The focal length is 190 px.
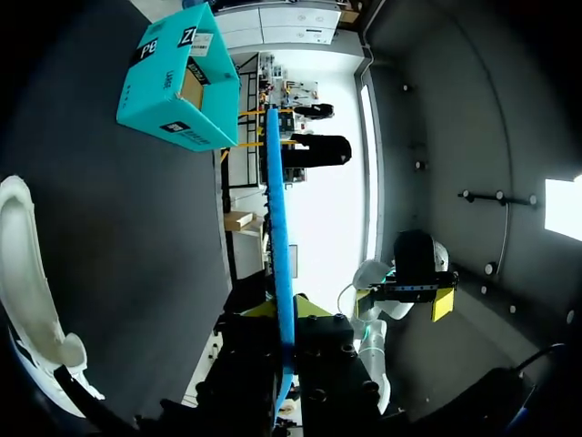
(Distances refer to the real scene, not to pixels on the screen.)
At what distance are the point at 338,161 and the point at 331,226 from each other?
1355mm

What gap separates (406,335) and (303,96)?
4.898m

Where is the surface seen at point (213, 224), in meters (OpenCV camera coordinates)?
(-0.329, 0.005, 0.785)

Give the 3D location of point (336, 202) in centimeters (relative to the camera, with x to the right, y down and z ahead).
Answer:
(80.2, -34.9, 317.4)

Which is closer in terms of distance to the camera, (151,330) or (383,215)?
(151,330)

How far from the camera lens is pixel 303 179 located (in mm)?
2768

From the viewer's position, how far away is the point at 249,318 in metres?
0.081

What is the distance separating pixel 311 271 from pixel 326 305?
0.835 meters

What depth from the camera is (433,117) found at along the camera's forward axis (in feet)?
6.415

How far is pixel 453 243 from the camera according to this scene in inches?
75.58

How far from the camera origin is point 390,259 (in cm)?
305.1

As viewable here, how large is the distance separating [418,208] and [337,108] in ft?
7.352

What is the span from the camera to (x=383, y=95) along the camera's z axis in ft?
8.211

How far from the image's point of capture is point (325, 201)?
3.153 meters

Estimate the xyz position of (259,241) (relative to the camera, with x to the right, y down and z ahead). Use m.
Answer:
(-0.426, 0.264, 2.720)

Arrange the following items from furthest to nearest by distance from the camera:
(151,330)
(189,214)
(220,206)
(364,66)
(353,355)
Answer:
(364,66) > (220,206) > (189,214) > (151,330) > (353,355)

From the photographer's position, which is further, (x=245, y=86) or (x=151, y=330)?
(x=245, y=86)

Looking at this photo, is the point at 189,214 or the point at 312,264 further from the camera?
the point at 312,264

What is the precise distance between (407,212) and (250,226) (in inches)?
103.07

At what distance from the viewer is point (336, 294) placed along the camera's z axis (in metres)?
3.477

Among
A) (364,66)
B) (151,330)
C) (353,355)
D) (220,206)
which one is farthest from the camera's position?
(364,66)

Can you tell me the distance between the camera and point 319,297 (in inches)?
136.19

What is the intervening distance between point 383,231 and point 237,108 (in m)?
3.034
